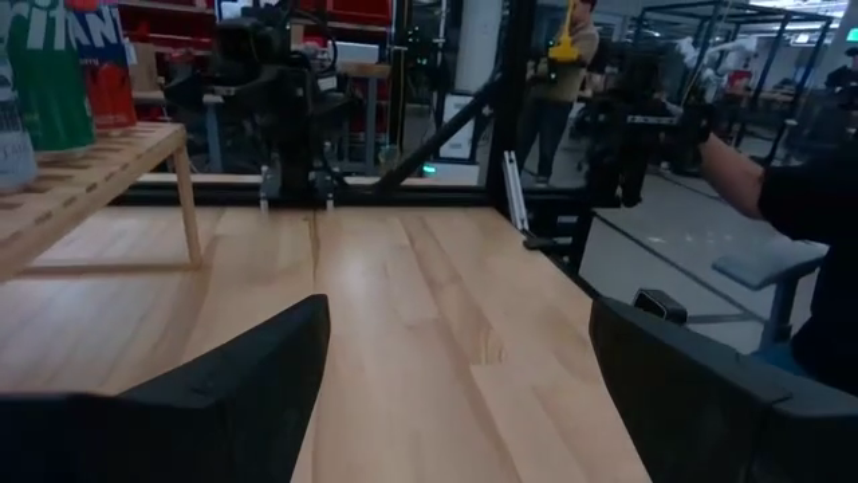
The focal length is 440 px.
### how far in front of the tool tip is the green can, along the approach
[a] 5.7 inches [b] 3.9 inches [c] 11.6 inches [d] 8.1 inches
[d] 8.1 inches

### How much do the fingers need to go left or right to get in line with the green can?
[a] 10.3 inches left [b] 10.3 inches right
[a] 10.3 inches left

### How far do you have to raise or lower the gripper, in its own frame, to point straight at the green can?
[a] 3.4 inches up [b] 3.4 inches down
[a] 3.4 inches up

